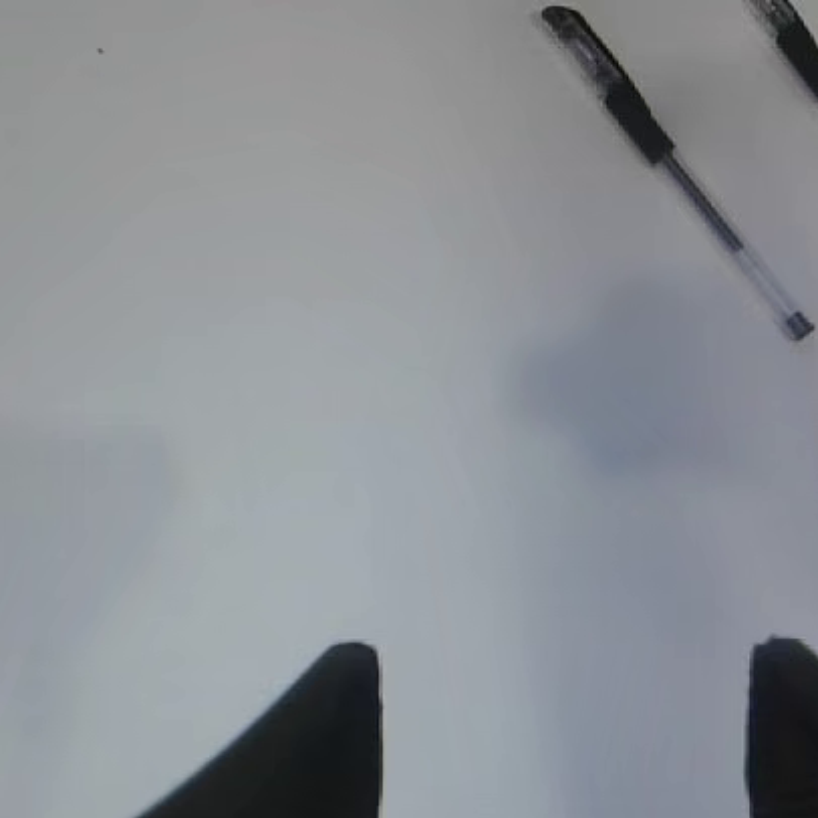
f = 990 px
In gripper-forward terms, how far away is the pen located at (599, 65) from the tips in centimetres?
28.9

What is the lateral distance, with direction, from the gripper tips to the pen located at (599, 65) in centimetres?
1.4 right

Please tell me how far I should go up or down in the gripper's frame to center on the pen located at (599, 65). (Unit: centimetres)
7.4 up

